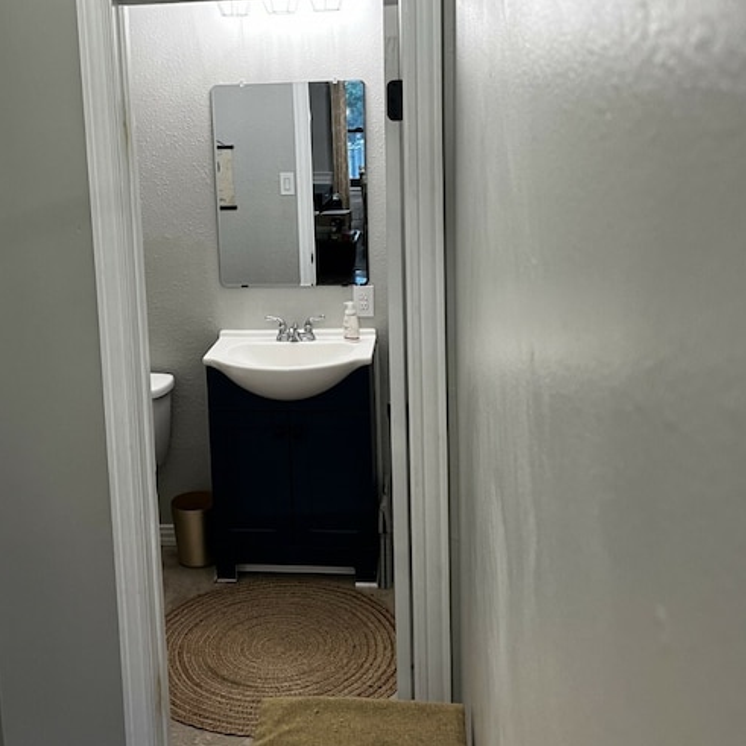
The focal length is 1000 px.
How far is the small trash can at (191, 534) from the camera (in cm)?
389.1
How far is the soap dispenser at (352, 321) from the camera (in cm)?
372.9
